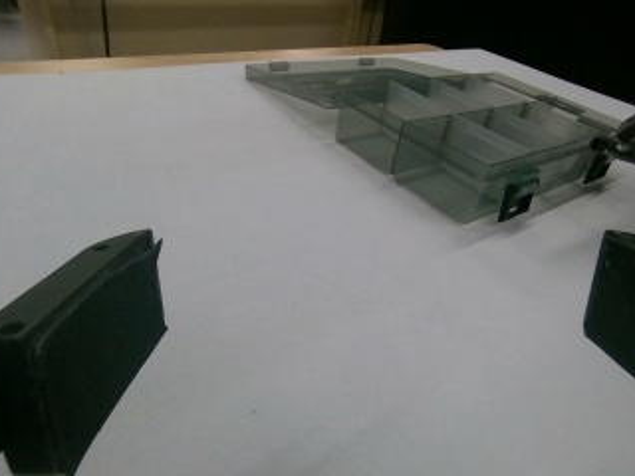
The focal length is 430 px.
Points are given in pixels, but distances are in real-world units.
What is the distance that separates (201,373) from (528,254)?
0.626 feet

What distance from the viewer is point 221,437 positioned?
0.14m

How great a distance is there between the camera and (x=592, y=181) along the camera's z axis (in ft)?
1.11

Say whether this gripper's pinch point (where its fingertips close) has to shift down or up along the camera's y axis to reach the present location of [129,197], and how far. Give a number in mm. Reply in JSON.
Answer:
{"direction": "up", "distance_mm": 30}

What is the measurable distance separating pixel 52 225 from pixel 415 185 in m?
0.20

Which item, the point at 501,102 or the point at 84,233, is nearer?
the point at 84,233

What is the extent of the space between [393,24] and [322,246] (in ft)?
5.32

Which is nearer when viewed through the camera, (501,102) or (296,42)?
(501,102)

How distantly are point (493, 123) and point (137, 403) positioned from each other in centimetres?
29.4

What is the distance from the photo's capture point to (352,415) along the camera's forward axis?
15.3 centimetres

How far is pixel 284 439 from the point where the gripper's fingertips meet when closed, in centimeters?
7.1

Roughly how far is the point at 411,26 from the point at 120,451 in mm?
1677

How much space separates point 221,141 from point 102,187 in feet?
0.30

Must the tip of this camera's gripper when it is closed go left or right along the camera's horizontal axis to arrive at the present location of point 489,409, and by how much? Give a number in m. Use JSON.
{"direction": "right", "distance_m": 0.053}

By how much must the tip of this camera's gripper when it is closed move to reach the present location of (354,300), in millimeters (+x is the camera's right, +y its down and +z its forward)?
(5, 21, 85)

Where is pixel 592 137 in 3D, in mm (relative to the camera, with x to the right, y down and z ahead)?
(193, -70, 296)

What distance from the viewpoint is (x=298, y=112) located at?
1.202 feet

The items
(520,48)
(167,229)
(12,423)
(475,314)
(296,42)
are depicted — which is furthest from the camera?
(296,42)

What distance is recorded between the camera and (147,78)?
0.38 m

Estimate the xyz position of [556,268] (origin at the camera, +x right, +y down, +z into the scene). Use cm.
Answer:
(13.5, 1.7, 23.9)

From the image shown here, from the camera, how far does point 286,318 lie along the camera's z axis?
186mm

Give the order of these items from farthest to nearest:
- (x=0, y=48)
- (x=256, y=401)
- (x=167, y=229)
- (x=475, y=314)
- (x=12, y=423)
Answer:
(x=0, y=48) → (x=167, y=229) → (x=475, y=314) → (x=256, y=401) → (x=12, y=423)

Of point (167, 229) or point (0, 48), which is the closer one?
point (167, 229)

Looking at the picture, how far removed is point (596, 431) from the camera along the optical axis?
0.524 feet

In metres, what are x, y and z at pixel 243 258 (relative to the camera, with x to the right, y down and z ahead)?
(-0.036, 0.010, 0.212)

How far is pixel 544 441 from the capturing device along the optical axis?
6.07 inches

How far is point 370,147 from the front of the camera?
30.0 centimetres
